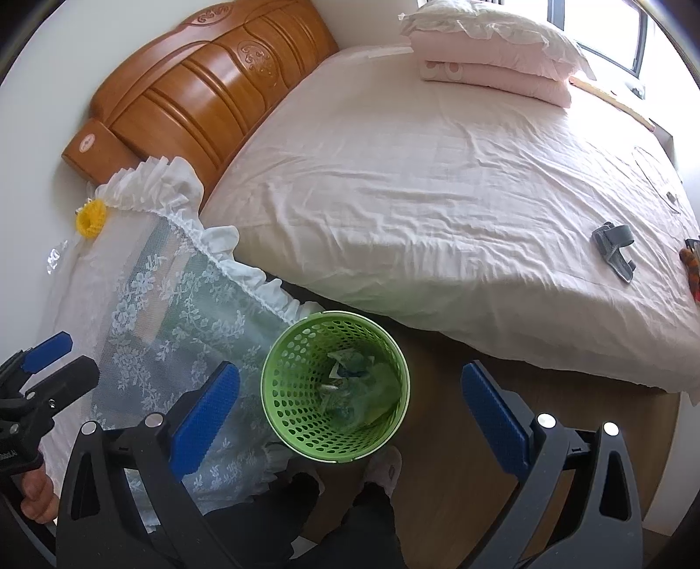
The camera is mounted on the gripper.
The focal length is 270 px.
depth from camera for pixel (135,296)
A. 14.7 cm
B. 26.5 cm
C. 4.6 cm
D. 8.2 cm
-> B.
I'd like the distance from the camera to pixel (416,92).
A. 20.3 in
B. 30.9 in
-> B.
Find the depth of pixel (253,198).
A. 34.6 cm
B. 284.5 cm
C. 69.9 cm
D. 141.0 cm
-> C.
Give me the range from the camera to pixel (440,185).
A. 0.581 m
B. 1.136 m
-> A.
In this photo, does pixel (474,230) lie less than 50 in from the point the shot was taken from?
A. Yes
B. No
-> A.
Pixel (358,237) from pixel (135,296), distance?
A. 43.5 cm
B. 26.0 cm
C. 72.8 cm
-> A.
